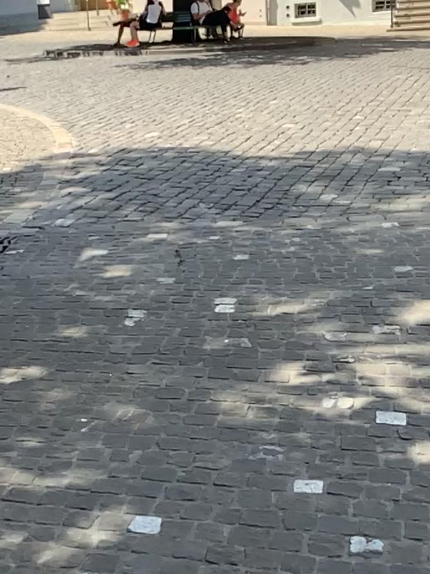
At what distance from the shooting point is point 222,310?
4.68 metres

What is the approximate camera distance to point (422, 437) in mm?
3413

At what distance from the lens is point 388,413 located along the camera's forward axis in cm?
361

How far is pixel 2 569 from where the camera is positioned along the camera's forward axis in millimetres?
2606

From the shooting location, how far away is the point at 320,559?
2676 millimetres

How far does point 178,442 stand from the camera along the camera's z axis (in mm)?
3373

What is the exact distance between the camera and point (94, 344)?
427 centimetres

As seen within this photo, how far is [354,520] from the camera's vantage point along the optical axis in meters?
2.87

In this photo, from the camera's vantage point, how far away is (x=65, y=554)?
2.68 metres
